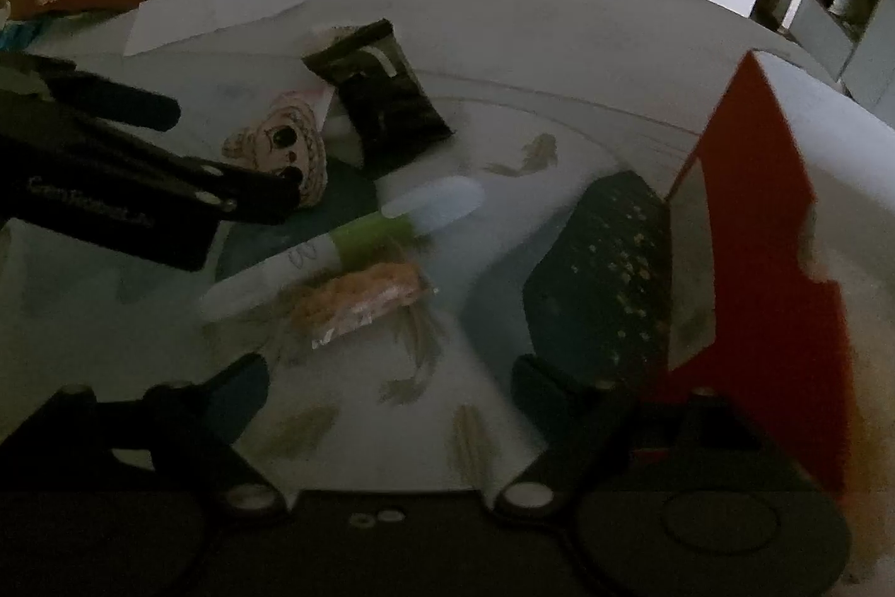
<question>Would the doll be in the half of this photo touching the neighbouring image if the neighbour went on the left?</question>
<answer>Yes</answer>
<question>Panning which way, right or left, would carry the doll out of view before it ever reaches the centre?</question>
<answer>Right</answer>
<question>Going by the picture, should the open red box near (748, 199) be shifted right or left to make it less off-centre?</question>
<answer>Left</answer>
